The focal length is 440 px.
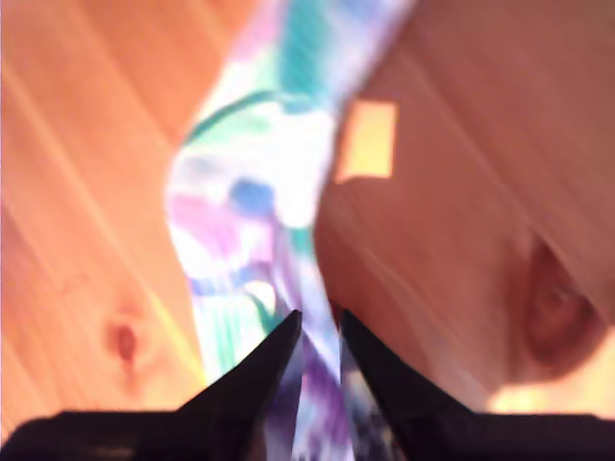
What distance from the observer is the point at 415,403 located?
8.0cm

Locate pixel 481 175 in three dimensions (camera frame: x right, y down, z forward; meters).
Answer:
(0.056, -0.018, 0.146)

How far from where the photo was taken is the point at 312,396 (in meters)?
0.167

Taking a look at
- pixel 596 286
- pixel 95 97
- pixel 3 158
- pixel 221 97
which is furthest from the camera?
pixel 3 158

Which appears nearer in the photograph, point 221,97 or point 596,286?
point 596,286

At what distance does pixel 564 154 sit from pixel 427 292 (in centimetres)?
6.3

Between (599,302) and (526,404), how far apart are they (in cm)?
4.3

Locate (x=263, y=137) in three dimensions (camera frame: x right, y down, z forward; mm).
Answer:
(-18, -34, 159)

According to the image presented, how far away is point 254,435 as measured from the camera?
2.94 inches

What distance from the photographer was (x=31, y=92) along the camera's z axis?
200 millimetres

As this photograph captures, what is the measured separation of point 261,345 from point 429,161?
0.281 ft

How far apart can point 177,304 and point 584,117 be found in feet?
0.547

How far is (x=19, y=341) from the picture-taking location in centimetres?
22.2

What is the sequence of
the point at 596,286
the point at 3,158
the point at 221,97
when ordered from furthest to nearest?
the point at 3,158
the point at 221,97
the point at 596,286

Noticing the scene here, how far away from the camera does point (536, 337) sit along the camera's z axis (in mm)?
147

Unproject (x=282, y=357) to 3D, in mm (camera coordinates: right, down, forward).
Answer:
(-7, 29, 99)

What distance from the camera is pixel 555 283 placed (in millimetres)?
143

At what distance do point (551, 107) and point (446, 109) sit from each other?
1.23 inches

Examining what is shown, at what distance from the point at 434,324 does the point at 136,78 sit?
0.153 m

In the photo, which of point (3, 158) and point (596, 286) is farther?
point (3, 158)

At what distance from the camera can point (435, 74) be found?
14.6cm

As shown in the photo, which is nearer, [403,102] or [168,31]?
[403,102]

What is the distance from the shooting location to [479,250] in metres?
0.149
